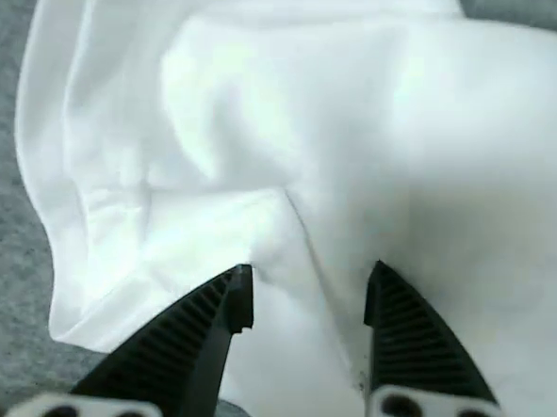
### In this picture, how far from the camera is the point at x=386, y=363? Use mm. Tell me briefly.
About 90 millimeters from the camera.

### Tell me how far it is between the point at x=552, y=143 and the point at x=381, y=361. Use mm. Tell me briefly.
72 millimeters

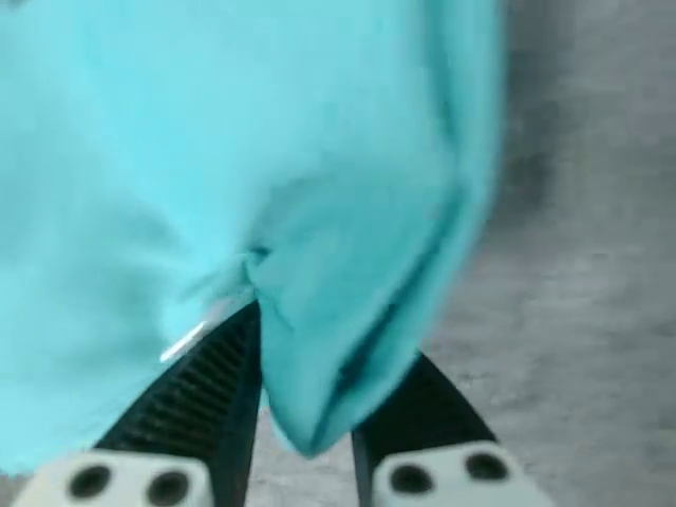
### In this picture, how far from the camera is the point at x=475, y=299? Use mm. Tell me briefly.
About 133 millimeters from the camera.

### Tell me how far it is between the point at x=490, y=459 and the point at x=622, y=216. Use mm. Tell me briefly.
76 millimeters

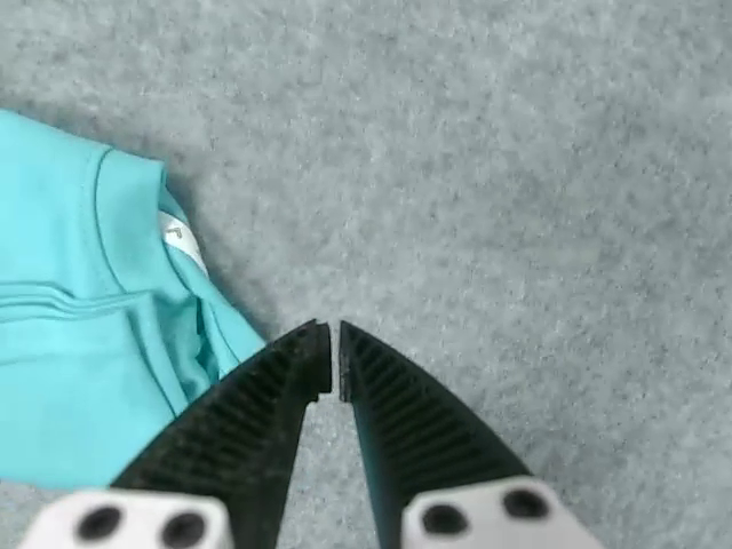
### In this picture, how far from the camera is the point at x=283, y=370? Use mm. Tell me briefly.
About 115 millimeters from the camera.

### Tell me how far it is between the point at x=483, y=136 and the point at x=283, y=370. Use mm. Tell me briefly.
137 millimeters

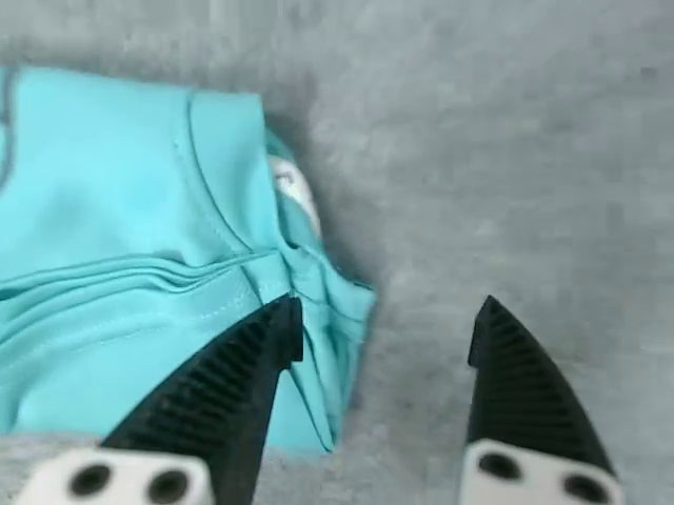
### In this picture, how far from the camera is the point at x=358, y=440? Use mm. Tell me briefly.
About 201 millimeters from the camera.

### Tell me how far it is between the point at x=420, y=342 and the point at x=521, y=227. Use mm. Tell me briefly.
56 millimeters

